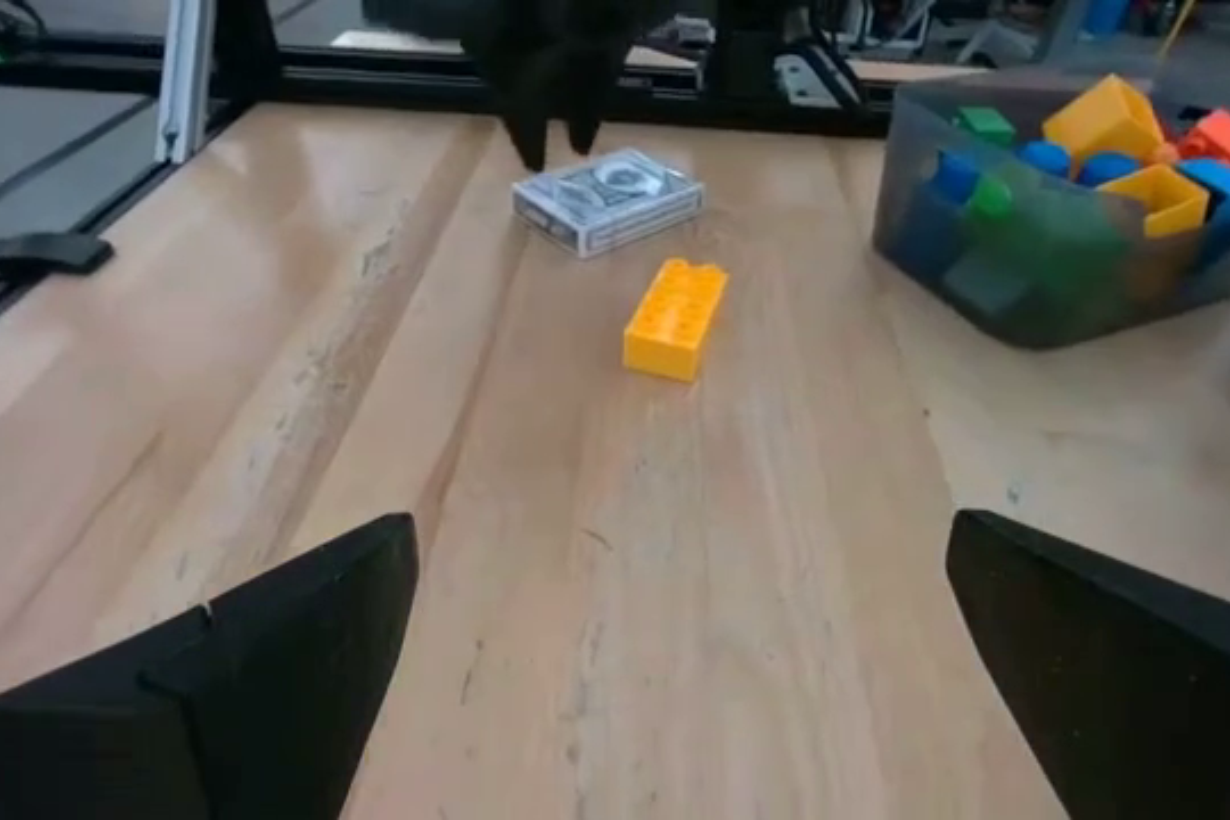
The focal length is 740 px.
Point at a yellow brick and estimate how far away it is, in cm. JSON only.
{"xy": [668, 326], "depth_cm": 31.8}
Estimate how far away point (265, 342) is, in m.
0.331
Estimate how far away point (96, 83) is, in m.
0.550
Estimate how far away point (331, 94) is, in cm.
54.3
